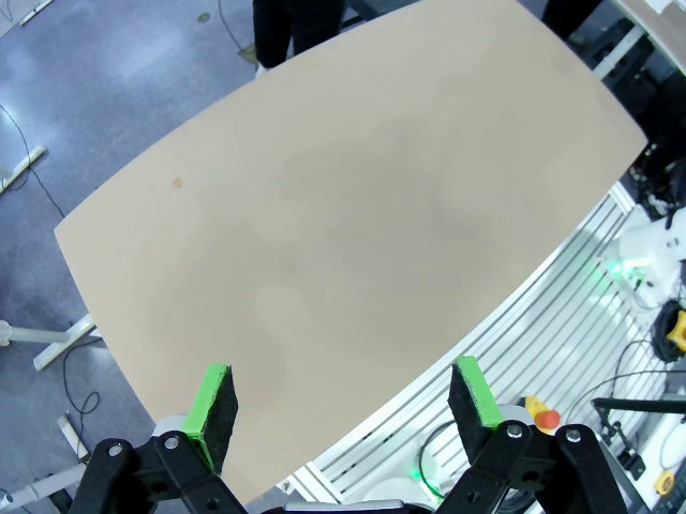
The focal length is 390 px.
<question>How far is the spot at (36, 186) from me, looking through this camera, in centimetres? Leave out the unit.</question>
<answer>151.5</answer>
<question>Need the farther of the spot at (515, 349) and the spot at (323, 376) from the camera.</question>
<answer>spot at (515, 349)</answer>
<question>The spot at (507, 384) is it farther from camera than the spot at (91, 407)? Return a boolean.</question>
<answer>False</answer>
